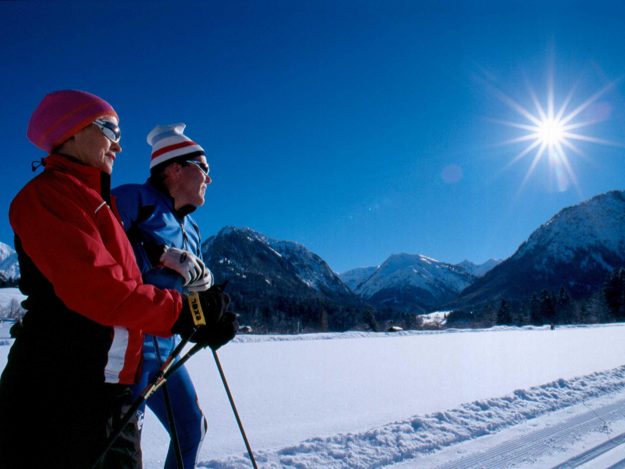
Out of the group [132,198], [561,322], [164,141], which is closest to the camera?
[132,198]

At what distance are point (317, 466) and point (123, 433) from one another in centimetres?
173

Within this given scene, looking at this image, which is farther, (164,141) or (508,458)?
(508,458)

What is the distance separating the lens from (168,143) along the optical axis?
1.81 metres

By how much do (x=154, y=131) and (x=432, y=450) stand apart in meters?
3.01

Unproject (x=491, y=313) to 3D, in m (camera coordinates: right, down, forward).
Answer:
(32.20, 14.21, 60.71)

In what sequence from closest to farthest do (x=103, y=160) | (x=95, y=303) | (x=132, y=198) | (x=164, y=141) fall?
(x=95, y=303), (x=103, y=160), (x=132, y=198), (x=164, y=141)

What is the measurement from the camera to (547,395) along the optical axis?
13.1ft

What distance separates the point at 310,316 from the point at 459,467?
66.1 metres

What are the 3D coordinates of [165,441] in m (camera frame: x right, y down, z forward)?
(-1.19, 1.67, 2.72)

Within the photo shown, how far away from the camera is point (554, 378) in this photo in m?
4.71

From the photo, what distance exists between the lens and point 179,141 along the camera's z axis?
1.81 meters

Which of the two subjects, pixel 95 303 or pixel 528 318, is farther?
pixel 528 318

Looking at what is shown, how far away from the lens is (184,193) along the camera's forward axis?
1.76 metres

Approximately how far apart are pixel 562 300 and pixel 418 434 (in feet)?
196

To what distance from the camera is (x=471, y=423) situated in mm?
3118

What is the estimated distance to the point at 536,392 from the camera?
160 inches

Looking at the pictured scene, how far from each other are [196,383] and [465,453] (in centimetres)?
322

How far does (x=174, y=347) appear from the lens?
1.74 meters

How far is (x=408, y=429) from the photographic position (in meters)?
2.94

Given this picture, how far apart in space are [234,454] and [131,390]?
1.75m

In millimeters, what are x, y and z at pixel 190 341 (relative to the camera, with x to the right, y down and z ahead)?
(-432, 380, 1198)
